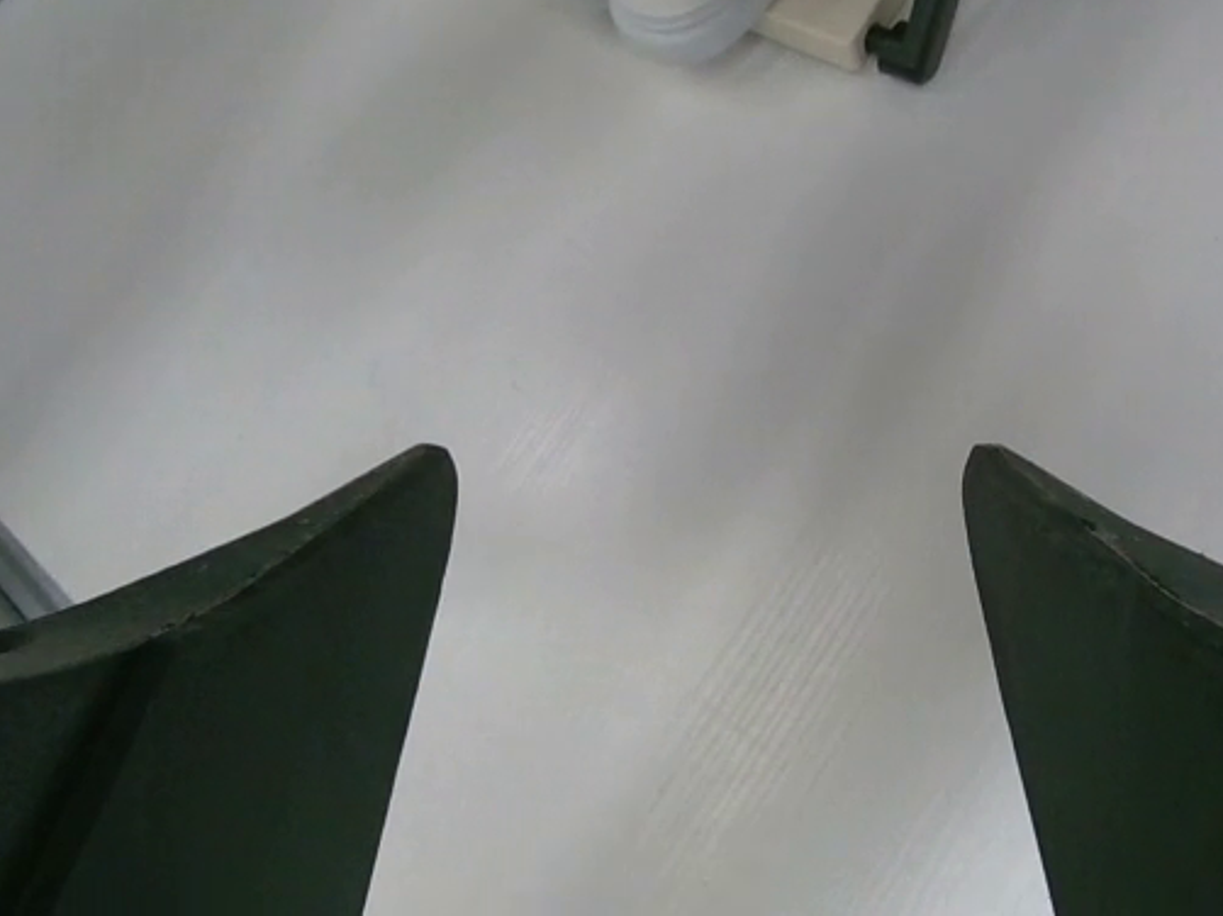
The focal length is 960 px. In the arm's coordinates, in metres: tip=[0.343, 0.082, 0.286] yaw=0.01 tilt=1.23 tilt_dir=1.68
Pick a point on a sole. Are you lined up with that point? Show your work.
Sole: pixel (695, 37)
Going straight down, the gripper lands at: (888, 601)
Offset right in the image ≈ -0.069 m
Offset up in the image ≈ 0.249 m
Image right, in the arm's axes = (cos(yaw), sin(yaw)) = (cos(0.01), sin(0.01)) = (1.000, 0.010)
Image up, in the arm's axes = (-sin(yaw), cos(yaw)) = (-0.010, 1.000)
Move = offset right × image right + offset up × image up = -0.069 × (1.000, 0.010) + 0.249 × (-0.010, 1.000) = (-0.071, 0.248) m
Goal = tip + move = (0.343, 0.082) + (-0.071, 0.248) = (0.272, 0.330) m
Length of the move = √((-0.071)² + 0.248²) = 0.258 m
Lined up (within 0.02 m)? 0.258 ≥ 0.02, so no
